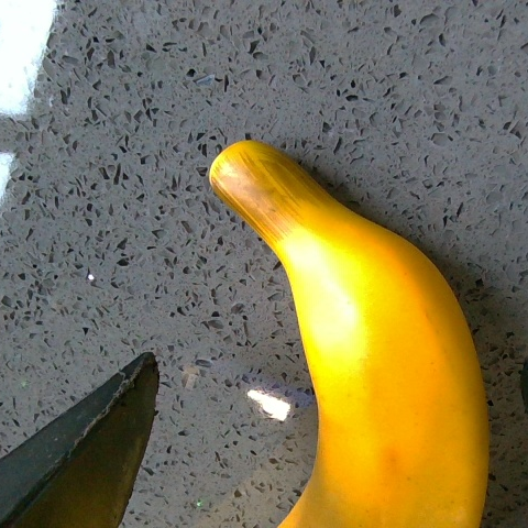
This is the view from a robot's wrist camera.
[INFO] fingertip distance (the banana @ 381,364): 1.8 centimetres.
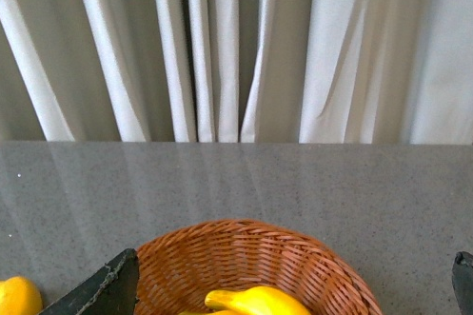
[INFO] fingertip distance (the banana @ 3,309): 33.8 centimetres.
